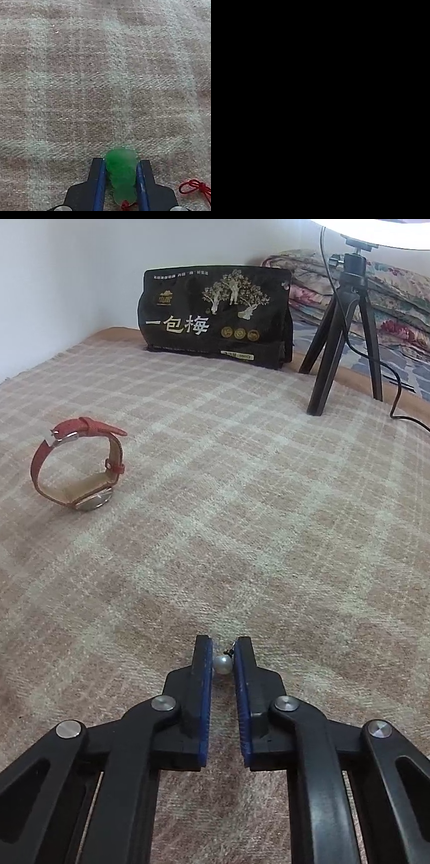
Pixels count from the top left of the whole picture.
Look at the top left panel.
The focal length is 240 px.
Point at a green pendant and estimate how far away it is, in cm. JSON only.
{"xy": [121, 172], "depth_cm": 11.8}
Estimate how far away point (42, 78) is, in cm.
13.0
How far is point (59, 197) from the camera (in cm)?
11.0
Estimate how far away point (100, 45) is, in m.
0.147
